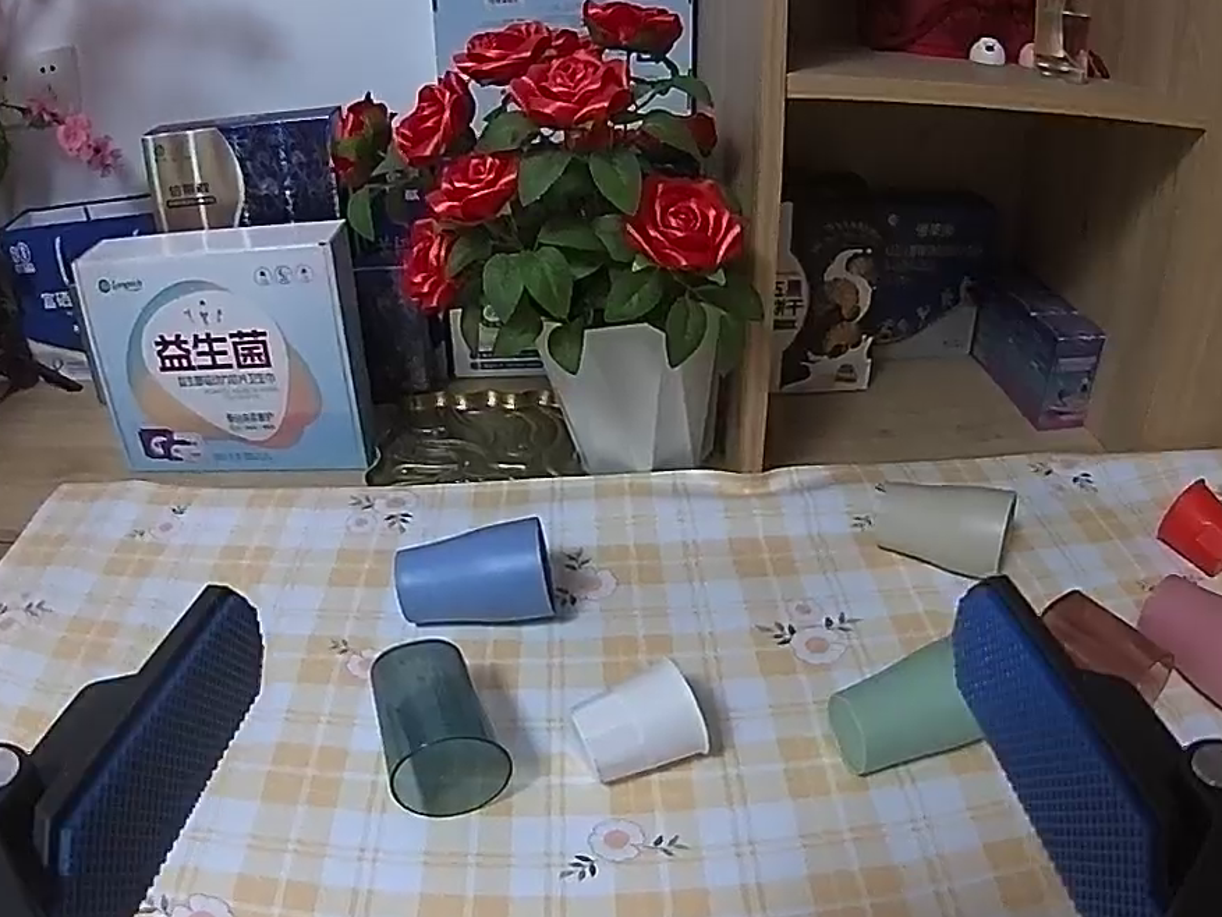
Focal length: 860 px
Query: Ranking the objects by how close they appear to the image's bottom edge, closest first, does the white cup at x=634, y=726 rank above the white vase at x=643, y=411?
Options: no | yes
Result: yes
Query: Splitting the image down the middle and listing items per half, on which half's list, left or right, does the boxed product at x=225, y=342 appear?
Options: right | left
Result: left
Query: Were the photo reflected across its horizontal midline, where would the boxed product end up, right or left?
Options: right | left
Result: left
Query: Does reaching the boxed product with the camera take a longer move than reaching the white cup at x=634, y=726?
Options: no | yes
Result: yes
